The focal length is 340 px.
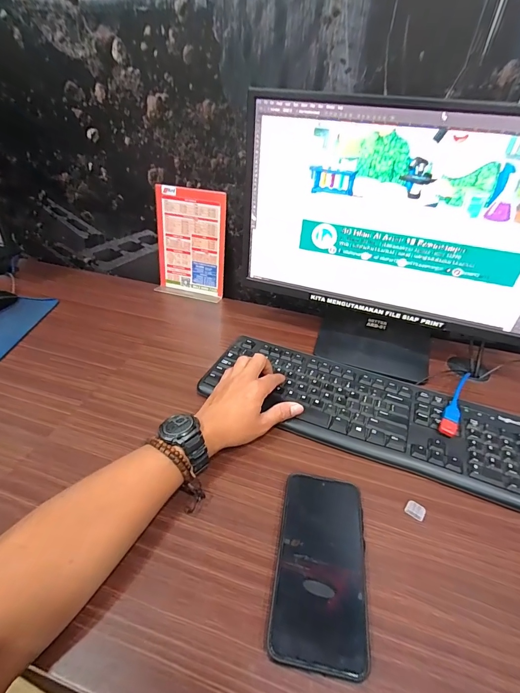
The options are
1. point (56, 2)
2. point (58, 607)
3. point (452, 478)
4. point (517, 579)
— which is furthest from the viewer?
point (56, 2)

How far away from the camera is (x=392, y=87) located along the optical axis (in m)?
0.486

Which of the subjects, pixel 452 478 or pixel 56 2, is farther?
pixel 56 2

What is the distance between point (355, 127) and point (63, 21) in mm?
538

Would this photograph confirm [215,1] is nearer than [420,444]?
No

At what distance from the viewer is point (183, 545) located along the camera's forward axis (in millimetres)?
328

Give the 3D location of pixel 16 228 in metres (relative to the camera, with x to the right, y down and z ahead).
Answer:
(-0.619, -0.299, 0.852)

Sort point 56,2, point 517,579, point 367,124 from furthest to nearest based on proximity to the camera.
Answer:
point 56,2, point 367,124, point 517,579

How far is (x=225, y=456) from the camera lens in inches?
16.18

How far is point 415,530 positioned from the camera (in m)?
0.347

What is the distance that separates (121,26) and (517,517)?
88.3 centimetres

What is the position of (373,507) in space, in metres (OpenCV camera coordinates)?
(0.124, 0.176, 0.366)

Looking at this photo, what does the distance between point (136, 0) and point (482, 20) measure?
19.54 inches

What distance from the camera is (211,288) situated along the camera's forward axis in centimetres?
73.2

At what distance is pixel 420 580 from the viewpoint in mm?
312

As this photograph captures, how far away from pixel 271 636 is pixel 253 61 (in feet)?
2.351

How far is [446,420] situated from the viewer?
17.18 inches

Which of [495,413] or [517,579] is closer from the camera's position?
[517,579]

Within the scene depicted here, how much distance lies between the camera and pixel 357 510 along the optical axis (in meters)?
0.348

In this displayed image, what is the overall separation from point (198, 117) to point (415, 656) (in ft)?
2.463

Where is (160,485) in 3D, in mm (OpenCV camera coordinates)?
(-95, 132, 321)

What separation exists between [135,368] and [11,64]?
63.2 centimetres

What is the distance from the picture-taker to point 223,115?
1.866ft
